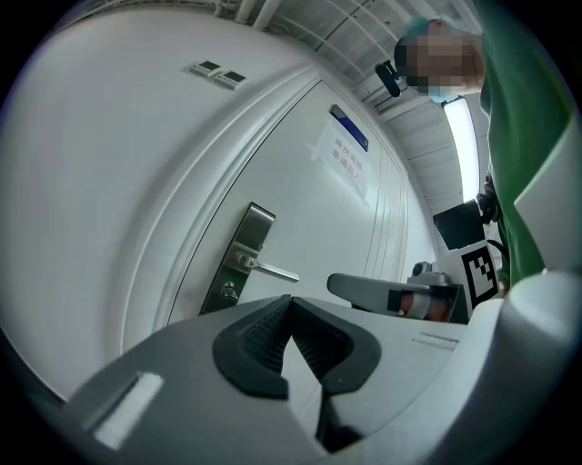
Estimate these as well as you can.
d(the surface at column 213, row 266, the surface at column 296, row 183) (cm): 21.8
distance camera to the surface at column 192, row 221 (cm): 18.4
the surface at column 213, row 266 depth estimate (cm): 19.3
